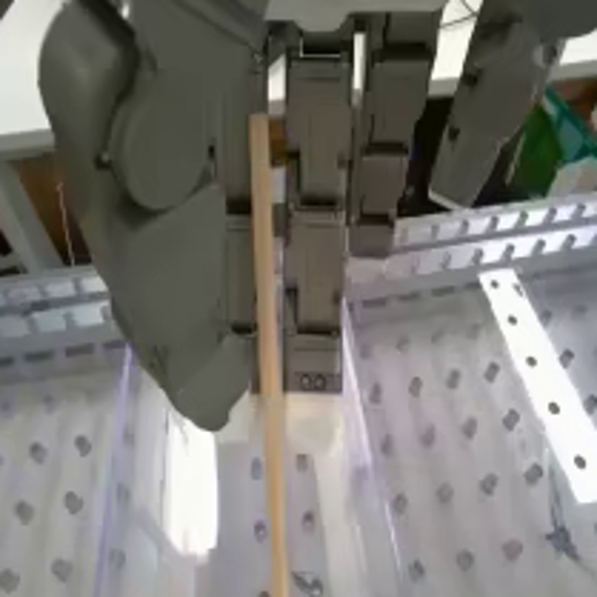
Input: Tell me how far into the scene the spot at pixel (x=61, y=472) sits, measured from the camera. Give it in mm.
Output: 220
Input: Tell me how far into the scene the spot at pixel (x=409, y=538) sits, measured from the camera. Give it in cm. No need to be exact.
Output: 20
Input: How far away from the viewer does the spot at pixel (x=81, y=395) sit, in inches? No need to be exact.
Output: 10
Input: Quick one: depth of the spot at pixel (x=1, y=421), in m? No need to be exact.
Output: 0.24
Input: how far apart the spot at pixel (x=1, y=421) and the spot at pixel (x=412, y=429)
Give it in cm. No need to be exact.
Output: 25
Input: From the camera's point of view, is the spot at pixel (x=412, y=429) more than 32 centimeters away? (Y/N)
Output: N
